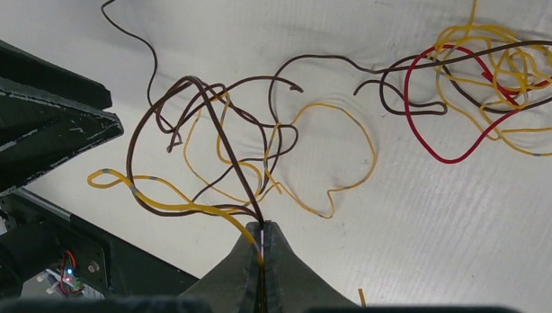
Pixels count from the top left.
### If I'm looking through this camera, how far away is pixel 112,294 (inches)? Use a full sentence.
The distance between the lens and pixel 112,294 is 18.4 inches.

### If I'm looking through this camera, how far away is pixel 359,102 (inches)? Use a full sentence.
The distance between the lens and pixel 359,102 is 9.9 inches.

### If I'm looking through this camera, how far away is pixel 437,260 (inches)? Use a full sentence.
The distance between the lens and pixel 437,260 is 10.3 inches.

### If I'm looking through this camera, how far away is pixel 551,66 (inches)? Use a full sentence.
The distance between the lens and pixel 551,66 is 7.9 inches.

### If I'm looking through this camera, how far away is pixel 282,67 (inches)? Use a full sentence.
The distance between the lens and pixel 282,67 is 10.5 inches.

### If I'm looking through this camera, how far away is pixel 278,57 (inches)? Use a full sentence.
The distance between the lens and pixel 278,57 is 10.5 inches.

